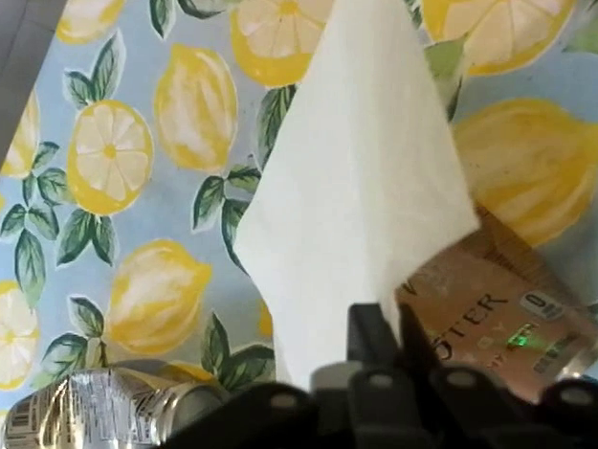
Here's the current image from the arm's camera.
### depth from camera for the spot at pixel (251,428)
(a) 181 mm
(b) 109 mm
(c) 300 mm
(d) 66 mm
(b) 109 mm

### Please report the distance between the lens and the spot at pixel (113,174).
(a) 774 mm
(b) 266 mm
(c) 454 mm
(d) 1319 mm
(c) 454 mm

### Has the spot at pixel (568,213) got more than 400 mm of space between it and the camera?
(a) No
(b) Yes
(a) No

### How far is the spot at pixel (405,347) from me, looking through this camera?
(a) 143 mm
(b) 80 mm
(a) 143 mm

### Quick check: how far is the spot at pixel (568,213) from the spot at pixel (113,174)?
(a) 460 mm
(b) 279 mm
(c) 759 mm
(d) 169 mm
(b) 279 mm

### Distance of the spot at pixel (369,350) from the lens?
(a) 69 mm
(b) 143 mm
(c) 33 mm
(b) 143 mm

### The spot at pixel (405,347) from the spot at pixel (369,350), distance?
7 mm

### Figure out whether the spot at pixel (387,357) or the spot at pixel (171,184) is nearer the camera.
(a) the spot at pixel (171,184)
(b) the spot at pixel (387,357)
(b) the spot at pixel (387,357)

